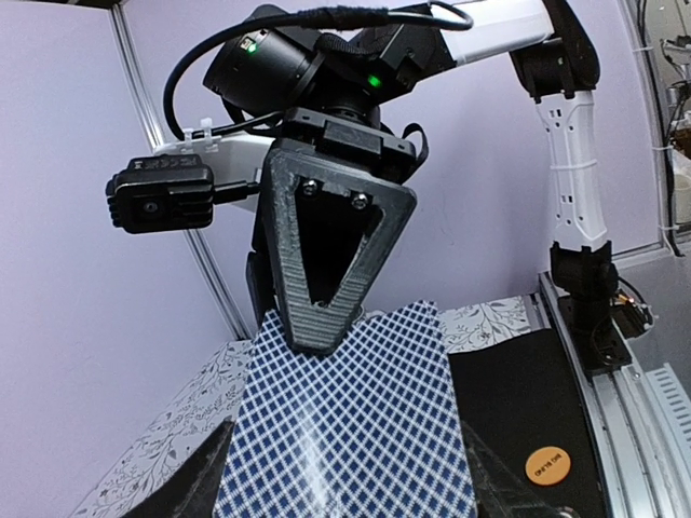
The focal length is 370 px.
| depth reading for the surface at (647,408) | 29.1 cm. |
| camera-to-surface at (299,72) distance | 20.3 cm. |
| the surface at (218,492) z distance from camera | 6.8 cm. |
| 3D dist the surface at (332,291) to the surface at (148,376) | 70.0 cm. |
